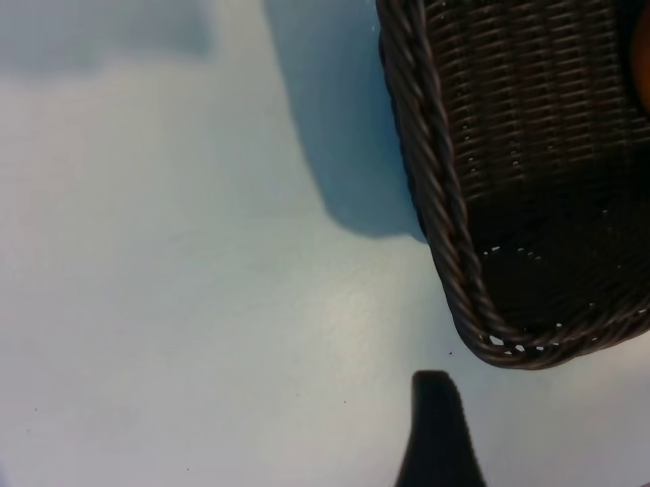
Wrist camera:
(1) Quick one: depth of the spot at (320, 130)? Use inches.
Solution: 10.8 inches
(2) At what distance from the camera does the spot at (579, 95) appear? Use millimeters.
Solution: 289 millimeters
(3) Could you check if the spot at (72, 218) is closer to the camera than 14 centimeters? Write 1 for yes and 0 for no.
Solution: 0
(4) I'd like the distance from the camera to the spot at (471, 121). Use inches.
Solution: 10.9 inches
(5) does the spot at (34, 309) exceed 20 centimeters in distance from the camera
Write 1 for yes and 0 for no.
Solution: 1
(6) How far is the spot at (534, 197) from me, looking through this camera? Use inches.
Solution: 11.5 inches
